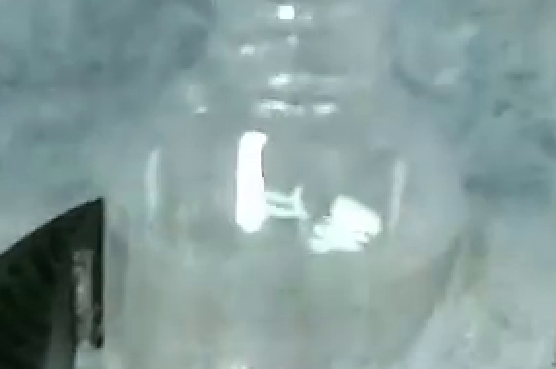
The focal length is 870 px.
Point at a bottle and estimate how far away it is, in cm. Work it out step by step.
Location: (284, 237)
Endpoints: (108, 226), (465, 232)
Size in pixels = sqrt((465 - 108)**2 + (232 - 226)**2) = 357 px
Real size ~ 5.0 cm
Distance from the camera = focal length * real size / size in pixels = 870 * 5.0 / 357 = 12.2 cm
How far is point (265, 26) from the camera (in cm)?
10.9
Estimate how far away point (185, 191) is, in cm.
11.8
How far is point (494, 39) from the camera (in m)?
0.11
